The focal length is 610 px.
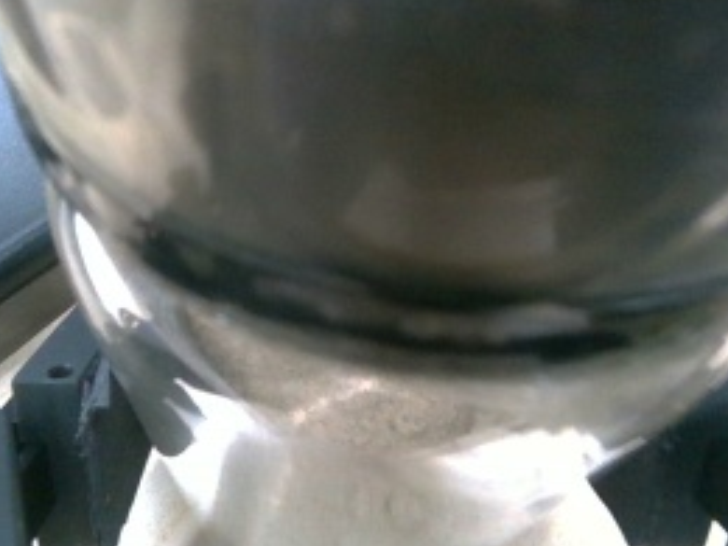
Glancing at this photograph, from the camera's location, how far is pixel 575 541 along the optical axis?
0.372 ft

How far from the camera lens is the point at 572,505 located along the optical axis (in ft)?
0.383

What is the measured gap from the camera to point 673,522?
0.254 feet

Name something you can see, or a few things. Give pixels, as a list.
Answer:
- jar (399,211)

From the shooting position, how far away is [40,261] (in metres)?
0.117

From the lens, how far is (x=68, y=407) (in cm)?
6.4

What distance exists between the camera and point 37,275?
0.118 metres

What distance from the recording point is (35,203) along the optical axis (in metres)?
0.126

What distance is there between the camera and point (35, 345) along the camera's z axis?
0.119m
